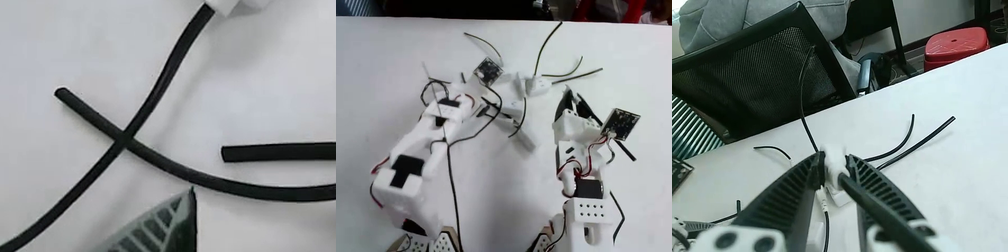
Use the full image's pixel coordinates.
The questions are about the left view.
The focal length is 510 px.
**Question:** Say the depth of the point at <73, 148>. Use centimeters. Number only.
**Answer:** 16.1

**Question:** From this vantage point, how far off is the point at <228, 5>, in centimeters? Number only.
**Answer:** 13.8

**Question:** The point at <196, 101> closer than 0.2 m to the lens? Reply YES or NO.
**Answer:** YES

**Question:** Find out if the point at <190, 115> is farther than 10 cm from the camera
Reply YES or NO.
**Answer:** YES

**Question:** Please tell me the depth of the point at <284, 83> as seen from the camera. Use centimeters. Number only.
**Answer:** 13.6

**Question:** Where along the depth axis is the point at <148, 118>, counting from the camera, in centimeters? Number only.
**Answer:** 15.0

